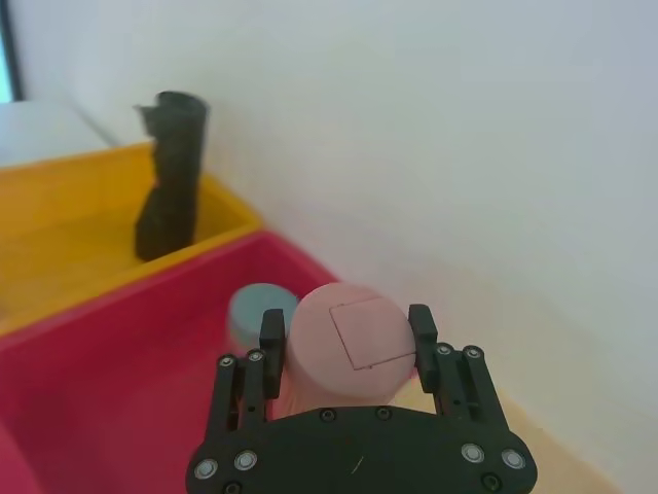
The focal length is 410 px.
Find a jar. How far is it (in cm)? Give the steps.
Position in the image: (344, 355)
Edge pixels: (286, 352), (413, 336)
Size in pixels = sqrt((413 - 286)^2 + (352 - 336)^2) = 128 px
Real size ≈ 5.1 cm
Depth = focal length * real size / size in pixels = 410 * 5.1 / 128 = 16.3 cm
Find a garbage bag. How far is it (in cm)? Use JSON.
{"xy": [170, 175], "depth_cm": 33.6}
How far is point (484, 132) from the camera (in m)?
0.237
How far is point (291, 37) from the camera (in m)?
0.303
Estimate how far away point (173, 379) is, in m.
0.305
